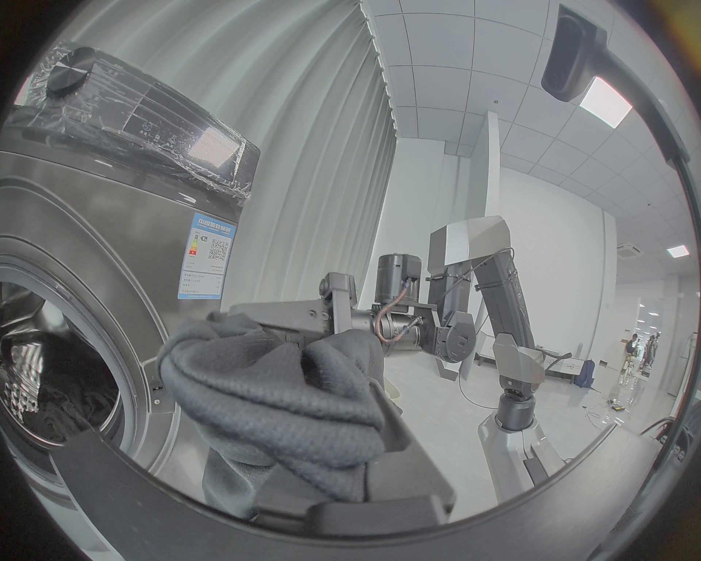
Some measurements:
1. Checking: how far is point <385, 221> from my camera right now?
approximately 248 cm
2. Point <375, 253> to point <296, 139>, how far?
approximately 186 cm
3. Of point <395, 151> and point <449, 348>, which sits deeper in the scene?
point <395, 151>
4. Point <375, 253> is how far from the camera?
approximately 251 cm
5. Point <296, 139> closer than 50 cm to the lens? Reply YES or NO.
NO
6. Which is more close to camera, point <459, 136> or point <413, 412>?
point <413, 412>
